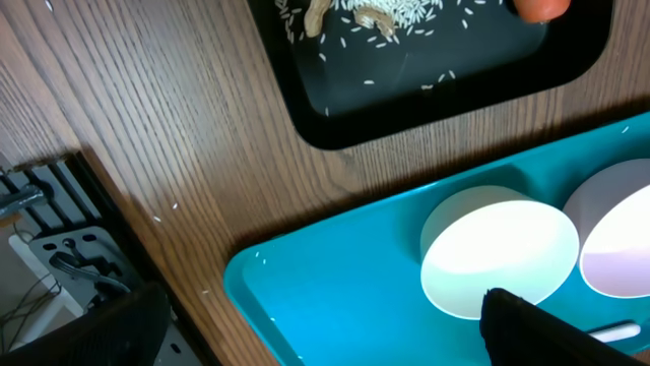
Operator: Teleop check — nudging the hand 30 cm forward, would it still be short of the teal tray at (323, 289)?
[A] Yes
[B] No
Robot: B
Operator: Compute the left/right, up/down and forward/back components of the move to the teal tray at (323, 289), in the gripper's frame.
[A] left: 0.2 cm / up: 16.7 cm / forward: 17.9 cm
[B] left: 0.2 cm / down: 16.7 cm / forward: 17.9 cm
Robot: B
